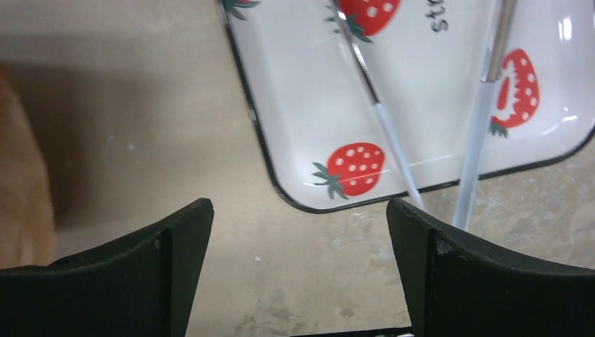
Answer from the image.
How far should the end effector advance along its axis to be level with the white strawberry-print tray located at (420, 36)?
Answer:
approx. 0.151 metres
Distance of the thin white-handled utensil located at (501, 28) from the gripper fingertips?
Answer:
approx. 0.216 metres
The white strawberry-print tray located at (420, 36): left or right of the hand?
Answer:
right
